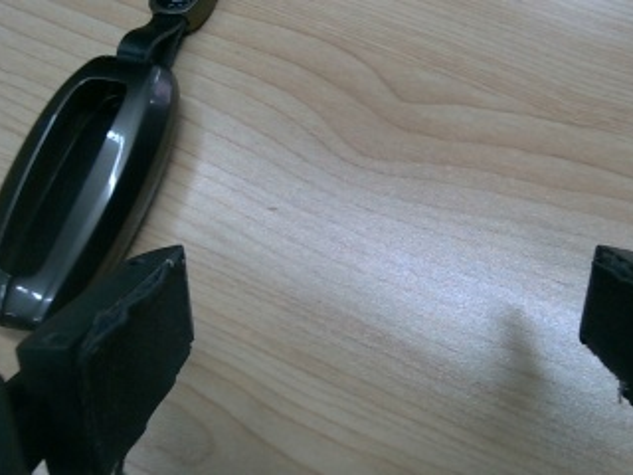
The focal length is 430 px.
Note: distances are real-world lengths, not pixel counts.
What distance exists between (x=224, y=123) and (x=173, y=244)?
0.147 feet

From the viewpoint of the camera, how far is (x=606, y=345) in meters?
0.08

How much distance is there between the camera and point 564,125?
0.13 m

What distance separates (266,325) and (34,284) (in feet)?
0.20

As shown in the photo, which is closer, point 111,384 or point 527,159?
point 111,384

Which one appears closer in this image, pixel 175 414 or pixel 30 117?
pixel 175 414

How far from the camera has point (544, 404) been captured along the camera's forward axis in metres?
0.11

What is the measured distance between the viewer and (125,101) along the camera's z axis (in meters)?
0.13

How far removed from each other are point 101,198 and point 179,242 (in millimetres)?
24

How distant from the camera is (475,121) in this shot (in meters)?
0.14

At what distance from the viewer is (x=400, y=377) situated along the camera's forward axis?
0.11 meters

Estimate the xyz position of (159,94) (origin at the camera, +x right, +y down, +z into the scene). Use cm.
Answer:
(-4.9, -4.5, 13.7)

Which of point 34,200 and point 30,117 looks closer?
point 34,200

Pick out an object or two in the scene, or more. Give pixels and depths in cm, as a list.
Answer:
- dark key fob [66, 187]: 13.2 cm

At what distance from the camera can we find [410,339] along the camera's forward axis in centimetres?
11.6

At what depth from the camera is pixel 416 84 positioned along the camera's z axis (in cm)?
14.5

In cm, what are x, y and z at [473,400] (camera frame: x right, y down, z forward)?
(4.1, 4.3, 10.9)

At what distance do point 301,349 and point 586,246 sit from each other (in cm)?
8.7
